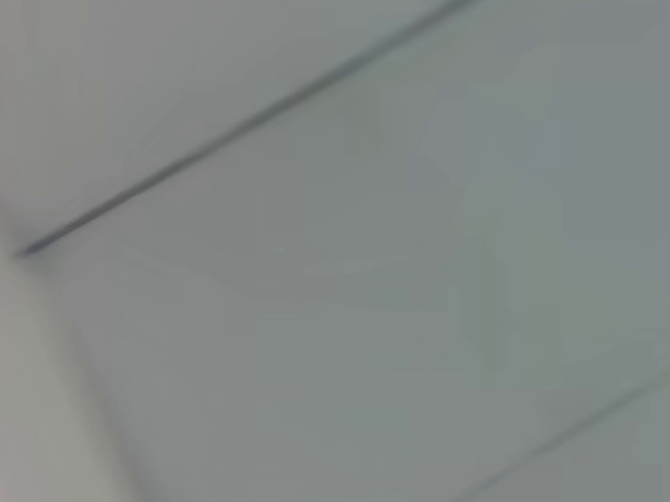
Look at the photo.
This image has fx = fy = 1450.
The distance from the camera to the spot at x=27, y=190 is 110.9cm.
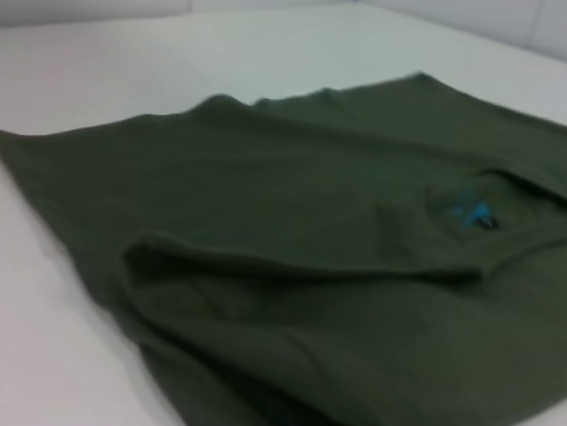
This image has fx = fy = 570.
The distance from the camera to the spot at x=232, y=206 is 41.1cm.
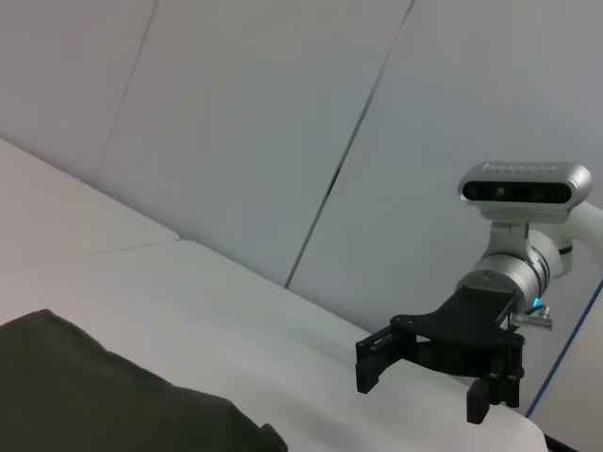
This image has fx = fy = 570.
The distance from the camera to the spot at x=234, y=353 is 60.0cm.
